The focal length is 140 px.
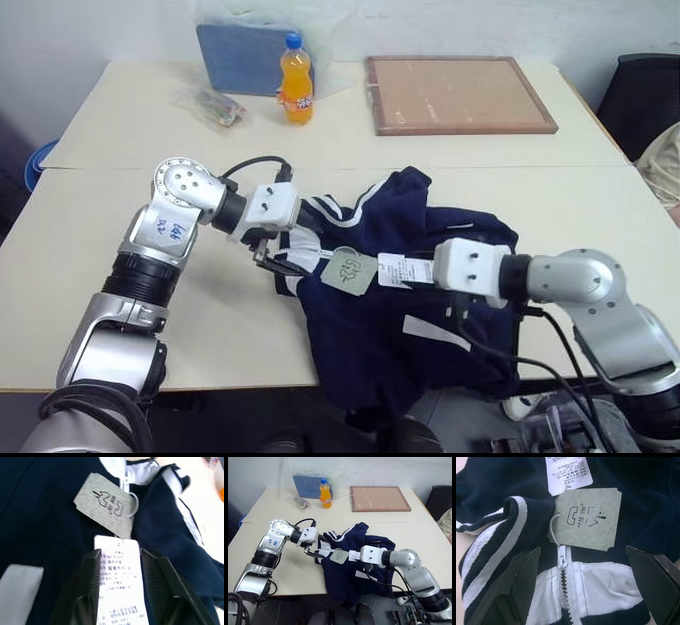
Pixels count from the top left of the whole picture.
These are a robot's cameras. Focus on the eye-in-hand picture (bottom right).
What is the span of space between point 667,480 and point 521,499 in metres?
0.140

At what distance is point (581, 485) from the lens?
0.522 feet

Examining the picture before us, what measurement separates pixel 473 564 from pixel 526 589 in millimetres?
45

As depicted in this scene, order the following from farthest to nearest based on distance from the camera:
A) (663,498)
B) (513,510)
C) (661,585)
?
1. (663,498)
2. (513,510)
3. (661,585)

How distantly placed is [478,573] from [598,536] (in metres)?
0.101

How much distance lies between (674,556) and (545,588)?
0.116 meters

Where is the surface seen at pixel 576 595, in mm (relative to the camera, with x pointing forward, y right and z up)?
(115, 7, -45)

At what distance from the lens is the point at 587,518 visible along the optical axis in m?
0.134

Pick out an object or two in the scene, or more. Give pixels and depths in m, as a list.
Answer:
- zip [567, 595]: 0.114 m
- grey tag [586, 520]: 0.133 m

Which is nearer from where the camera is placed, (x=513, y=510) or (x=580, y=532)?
(x=513, y=510)

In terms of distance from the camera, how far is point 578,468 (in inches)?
6.54

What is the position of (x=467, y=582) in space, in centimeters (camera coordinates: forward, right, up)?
(8.9, -6.6, -2.7)

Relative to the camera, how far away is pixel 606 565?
0.377 ft

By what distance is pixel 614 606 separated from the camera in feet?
0.352

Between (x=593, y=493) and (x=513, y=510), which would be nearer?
(x=513, y=510)

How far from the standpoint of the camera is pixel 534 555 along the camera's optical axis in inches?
3.37

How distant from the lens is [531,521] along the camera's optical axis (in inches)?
4.33

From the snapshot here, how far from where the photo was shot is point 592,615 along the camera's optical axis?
0.366 ft
